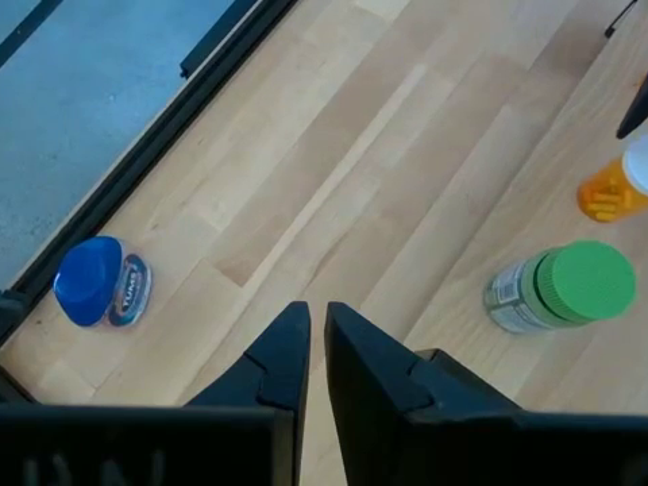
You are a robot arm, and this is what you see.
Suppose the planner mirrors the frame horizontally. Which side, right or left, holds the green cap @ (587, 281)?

left

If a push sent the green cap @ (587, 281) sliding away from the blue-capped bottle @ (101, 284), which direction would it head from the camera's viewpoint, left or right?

right

